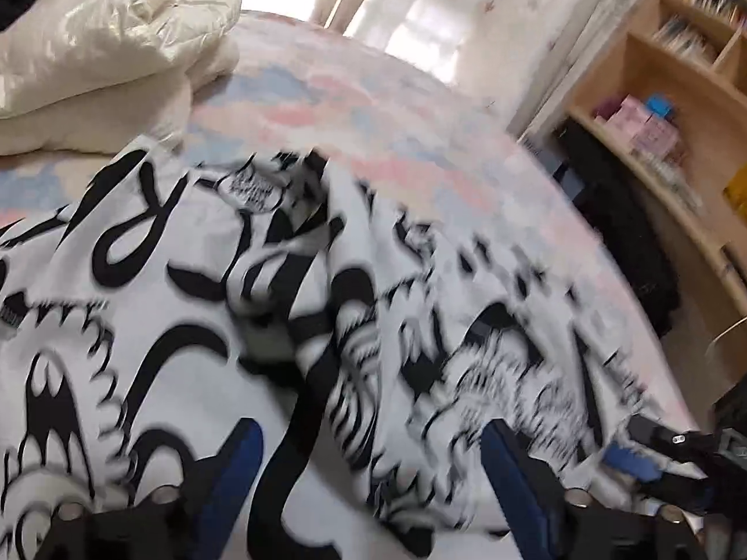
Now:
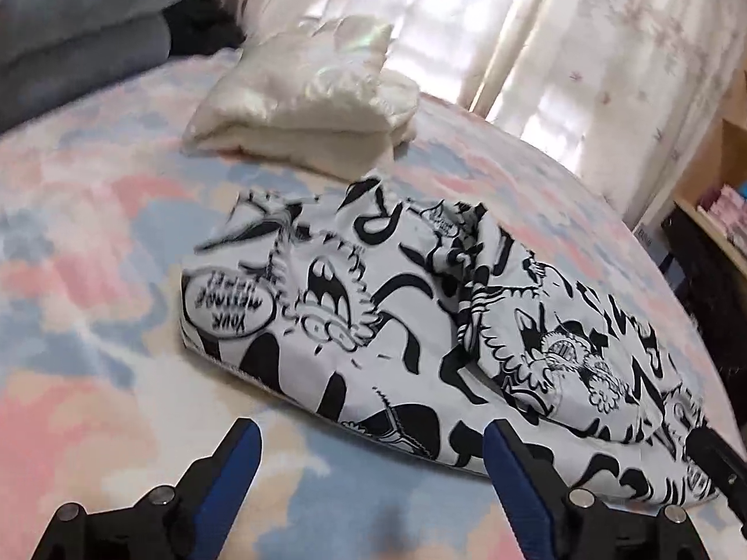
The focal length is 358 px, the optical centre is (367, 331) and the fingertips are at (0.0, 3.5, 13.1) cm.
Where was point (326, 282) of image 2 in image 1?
[51, 403]
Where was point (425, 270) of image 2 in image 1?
[215, 303]
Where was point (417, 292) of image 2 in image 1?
[200, 356]
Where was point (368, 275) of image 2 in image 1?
[120, 350]
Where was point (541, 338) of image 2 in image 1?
[440, 372]
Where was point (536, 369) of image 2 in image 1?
[434, 450]
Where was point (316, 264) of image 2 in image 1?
[36, 369]
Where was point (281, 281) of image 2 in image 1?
out of view
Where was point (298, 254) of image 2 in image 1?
[10, 358]
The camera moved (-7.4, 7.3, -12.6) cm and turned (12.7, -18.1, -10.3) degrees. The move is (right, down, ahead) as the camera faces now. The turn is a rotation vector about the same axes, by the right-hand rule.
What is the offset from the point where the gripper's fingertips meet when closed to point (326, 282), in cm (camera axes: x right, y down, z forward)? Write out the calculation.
Match in image 1: (51, 403)
Lens distortion: noticeable, but triangulation still works here
Corrected for the turn = (51, 403) rotated by (-12.7, 18.1, 10.3) degrees = (190, 426)
Shift in y = 426 - 282 = 144 px
Pixels from centre = 426 - 331 = 95 px
Depth = (focal length · move down - pixels from centre · move ahead) / shift = (358 · 7.3 - 95 · (-12.6)) / 144 = (2613.4 - (-1197)) / 144 = 3810.4 / 144 = 26.5 cm
Right of the camera = (x - centre x) · depth / focal length = (326 - 367) · 26.5 / 358 = -3.0 cm
Down from the camera = (y - centre y) · depth / focal length = (282 - 331) · 26.5 / 358 = -3.6 cm
Offset = (right, down, depth) - fingertips = (-3.0, -3.6, 26.5) - (0.0, 3.5, 13.1) = (-3.0, -7.1, 13.4) cm
Between the fingers? no
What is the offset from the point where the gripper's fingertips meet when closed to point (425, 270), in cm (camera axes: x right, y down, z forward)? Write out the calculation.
Match in image 1: (215, 303)
Lens distortion: small
Corrected for the turn = (215, 303) rotated by (-12.7, 18.1, 10.3) degrees = (336, 367)
Shift in y = 367 - 270 = 97 px
Pixels from centre = 367 - 331 = 36 px
Depth = (focal length · move down - pixels from centre · move ahead) / shift = (358 · 7.3 - 36 · (-12.6)) / 97 = (2613.4 - (-453.6)) / 97 = 3067 / 97 = 31.6 cm
Right of the camera ≈ 5.3 cm
Down from the camera ≈ -5.5 cm
Offset = (right, down, depth) - fingertips = (5.3, -5.5, 31.6) - (0.0, 3.5, 13.1) = (5.3, -9.0, 18.5) cm
Between the fingers? no
